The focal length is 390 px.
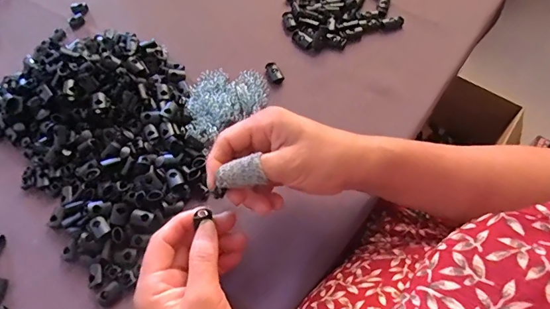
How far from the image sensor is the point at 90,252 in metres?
0.350

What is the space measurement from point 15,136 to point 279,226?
30.0cm

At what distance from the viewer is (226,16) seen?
59.8cm

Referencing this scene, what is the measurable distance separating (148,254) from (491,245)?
224 millimetres

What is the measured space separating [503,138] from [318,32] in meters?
0.669

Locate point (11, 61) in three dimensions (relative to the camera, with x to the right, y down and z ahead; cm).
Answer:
(-32.9, -11.6, 49.3)

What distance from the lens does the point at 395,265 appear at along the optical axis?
31.0 cm

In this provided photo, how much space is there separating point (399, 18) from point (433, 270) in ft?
1.191

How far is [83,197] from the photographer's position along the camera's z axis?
372 millimetres

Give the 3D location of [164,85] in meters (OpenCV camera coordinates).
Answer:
(-0.123, -0.077, 0.440)

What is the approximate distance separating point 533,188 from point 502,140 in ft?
2.235

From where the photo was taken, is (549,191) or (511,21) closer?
(549,191)

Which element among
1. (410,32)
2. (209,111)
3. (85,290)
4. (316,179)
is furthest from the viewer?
(410,32)

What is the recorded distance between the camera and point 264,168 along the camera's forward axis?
294 millimetres

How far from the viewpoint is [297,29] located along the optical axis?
1.601ft

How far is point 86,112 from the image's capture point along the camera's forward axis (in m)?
0.416

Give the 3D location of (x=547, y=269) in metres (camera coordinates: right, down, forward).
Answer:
(0.131, 0.055, 0.189)

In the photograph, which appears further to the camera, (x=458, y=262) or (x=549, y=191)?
(x=549, y=191)

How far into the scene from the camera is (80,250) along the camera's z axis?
0.353 meters

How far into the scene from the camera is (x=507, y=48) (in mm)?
1223

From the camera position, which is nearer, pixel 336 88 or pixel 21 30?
pixel 336 88

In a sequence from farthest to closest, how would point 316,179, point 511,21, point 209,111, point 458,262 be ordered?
1. point 511,21
2. point 209,111
3. point 316,179
4. point 458,262

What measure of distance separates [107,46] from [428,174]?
376 millimetres
